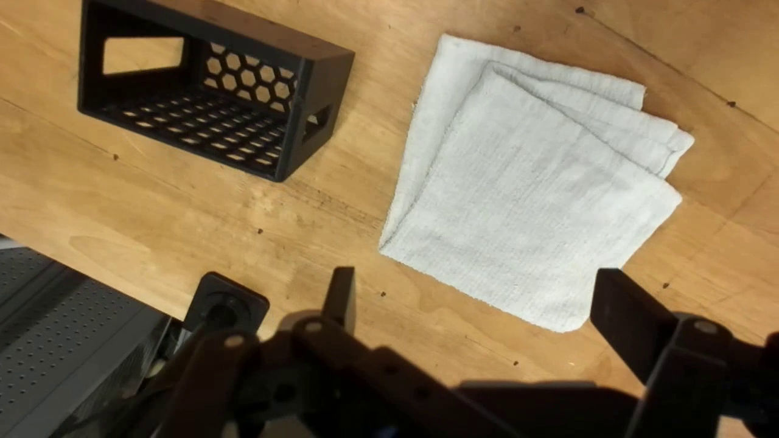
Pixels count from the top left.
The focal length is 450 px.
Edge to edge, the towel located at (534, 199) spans 23.4 centimetres.
